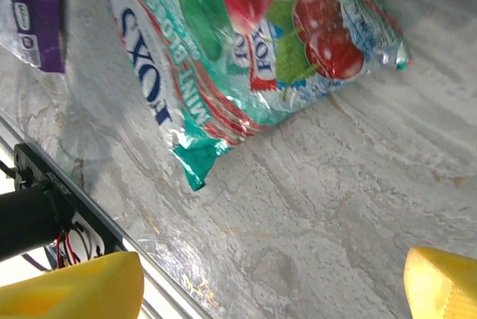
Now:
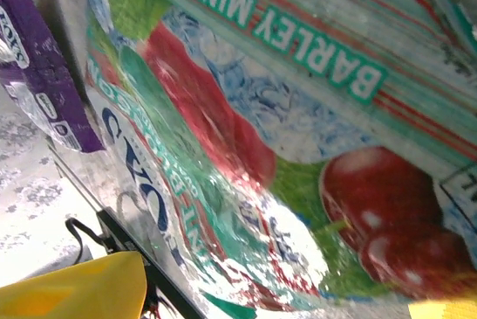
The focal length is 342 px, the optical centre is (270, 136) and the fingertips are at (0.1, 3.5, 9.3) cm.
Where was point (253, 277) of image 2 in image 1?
[232, 97]
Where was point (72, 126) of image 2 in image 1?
[40, 43]
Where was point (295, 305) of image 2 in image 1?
[254, 116]
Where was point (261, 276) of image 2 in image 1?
[239, 93]
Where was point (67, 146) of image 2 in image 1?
[26, 60]
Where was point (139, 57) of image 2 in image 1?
out of view
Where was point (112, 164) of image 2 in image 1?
[66, 87]
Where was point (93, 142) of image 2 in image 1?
[54, 63]
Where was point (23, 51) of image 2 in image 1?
out of view
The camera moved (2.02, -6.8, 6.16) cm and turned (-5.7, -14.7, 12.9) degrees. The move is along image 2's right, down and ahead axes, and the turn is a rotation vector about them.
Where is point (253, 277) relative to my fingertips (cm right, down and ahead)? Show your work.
In image 1: (232, 97)
Lens distortion: small
Corrected for the turn = (232, 97) rotated by (5.7, 14.7, -12.9) degrees = (308, 62)
Parallax in y = 62 - 277 = -215 px
Pixels from centre = 62 - 136 = -74 px
Depth = (focal length × move down - pixels from centre × move ahead) / parallax = (342 × (-6.8) - (-74) × 6.16) / (-215) = (-2325.6 - (-455.84)) / (-215) = -1869.76 / (-215) = 8.7 cm
Right of the camera = (x - centre x) × depth / focal length = (253 - 270) × 8.7 / 342 = -0.4 cm
Down from the camera = (y - centre y) × depth / focal length = (277 - 136) × 8.7 / 342 = 3.6 cm
From the fingertips = (right, down, depth) - fingertips = (-0.4, 3.6, 8.7) - (0.1, 3.5, 9.3) = (-0.5, 0.1, -0.6) cm
Would closing now pinch that exact spot? yes
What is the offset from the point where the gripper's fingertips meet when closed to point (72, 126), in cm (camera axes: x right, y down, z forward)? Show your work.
In image 1: (40, 43)
Lens distortion: small
Corrected for the turn = (40, 43) rotated by (5.7, 14.7, -12.9) degrees = (130, 60)
Parallax in y = 60 - 126 = -66 px
Pixels from centre = 60 - 136 = -76 px
Depth = (focal length × move down - pixels from centre × move ahead) / parallax = (342 × (-6.8) - (-76) × 6.16) / (-66) = (-2325.6 - (-468.16)) / (-66) = -1857.44 / (-66) = 28.1 cm
Right of the camera ≈ -16.4 cm
Down from the camera ≈ -0.9 cm
From the fingertips = (right, down, depth) - fingertips = (-16.4, -0.9, 28.1) - (0.1, 3.5, 9.3) = (-16.5, -4.4, 18.8) cm
Would closing now pinch that exact spot? no
